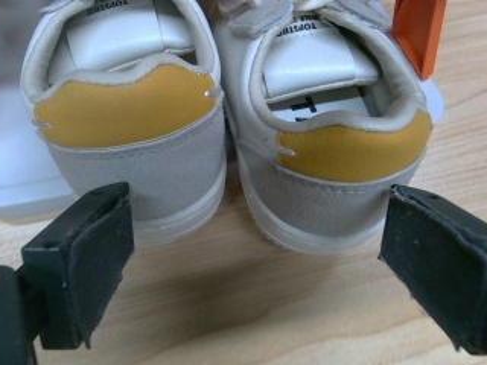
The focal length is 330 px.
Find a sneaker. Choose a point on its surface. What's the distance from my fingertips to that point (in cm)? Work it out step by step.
Where the fingertips would meet: pixel (253, 204), depth ≈ 11.4 cm
Sneaker: pixel (120, 72), depth ≈ 7.0 cm
Forward = object depth − fingertip depth = 7.0 − 11.4 = -4.4 cm
Right of the fingertips ≈ -3.2 cm
Down from the fingertips ≈ -3.1 cm
Distance = √(forward² + right² + down²) = √((-4.4)² + (-3.2)² + (-3.1)²) = 6.3 cm
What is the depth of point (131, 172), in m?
0.085
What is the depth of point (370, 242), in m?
0.151
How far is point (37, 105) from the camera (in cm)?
7.4
